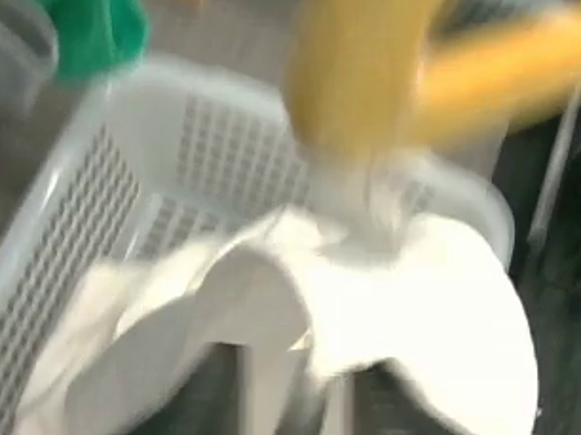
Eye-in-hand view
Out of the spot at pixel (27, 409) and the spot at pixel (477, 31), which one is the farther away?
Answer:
the spot at pixel (477, 31)
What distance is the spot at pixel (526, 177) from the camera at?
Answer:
about 58.9 cm
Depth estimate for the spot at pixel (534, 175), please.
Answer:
about 59.0 cm
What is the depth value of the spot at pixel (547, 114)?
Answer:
about 61.5 cm
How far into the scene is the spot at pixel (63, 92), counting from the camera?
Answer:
about 55.2 cm
